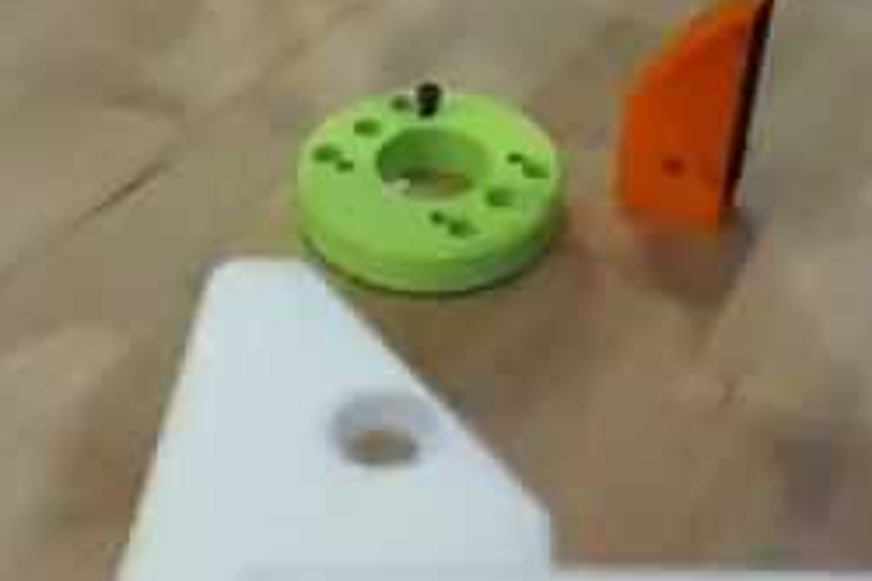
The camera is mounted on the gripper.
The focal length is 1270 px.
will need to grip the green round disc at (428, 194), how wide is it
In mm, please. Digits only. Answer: 83
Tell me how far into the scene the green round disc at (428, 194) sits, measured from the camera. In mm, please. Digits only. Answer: 437
